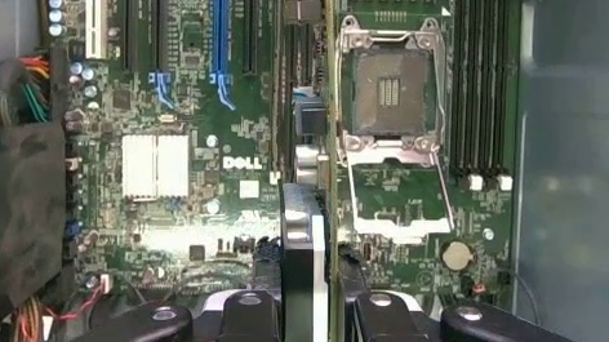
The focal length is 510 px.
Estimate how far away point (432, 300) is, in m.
0.363
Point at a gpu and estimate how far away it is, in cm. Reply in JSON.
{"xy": [307, 230], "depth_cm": 13.6}
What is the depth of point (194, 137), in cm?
34.7
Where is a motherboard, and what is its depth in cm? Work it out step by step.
Pixel: (179, 164)
Edge pixels: (69, 66), (516, 76)
Apparent size = √((516 − 69)² + (76 − 66)²) = 447 px
Actual size ≈ 30.3 cm
Depth = focal length × actual size ÷ apparent size = 510 × 30.3 ÷ 447 = 34.6 cm
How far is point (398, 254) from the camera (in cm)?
35.6
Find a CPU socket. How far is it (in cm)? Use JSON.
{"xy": [391, 93], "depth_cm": 34.8}
